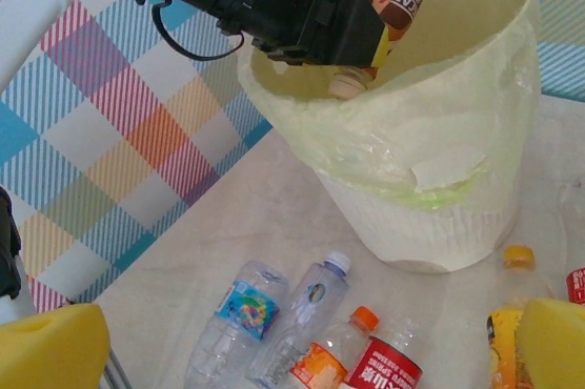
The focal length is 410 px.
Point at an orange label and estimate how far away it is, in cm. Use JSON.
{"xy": [321, 371], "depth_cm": 42.7}
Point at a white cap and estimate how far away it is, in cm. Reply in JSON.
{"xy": [339, 260], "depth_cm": 52.4}
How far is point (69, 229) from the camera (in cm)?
69.2
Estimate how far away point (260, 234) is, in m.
0.658
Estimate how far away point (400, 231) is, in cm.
43.5
